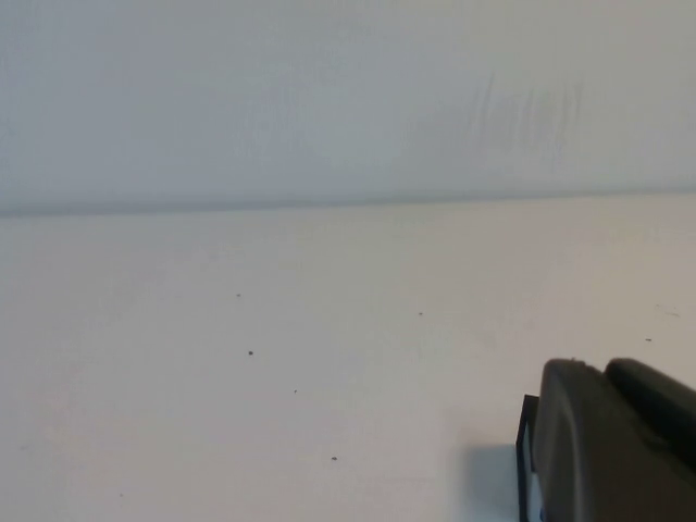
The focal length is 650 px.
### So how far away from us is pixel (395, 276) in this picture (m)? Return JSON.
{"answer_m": 0.602}

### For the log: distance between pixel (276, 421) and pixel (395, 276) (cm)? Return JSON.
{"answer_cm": 21.4}

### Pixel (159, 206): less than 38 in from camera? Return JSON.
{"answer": true}

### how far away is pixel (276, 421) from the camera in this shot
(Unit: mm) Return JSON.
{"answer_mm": 432}

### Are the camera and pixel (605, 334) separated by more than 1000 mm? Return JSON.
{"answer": false}

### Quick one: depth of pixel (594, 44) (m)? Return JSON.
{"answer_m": 0.631}

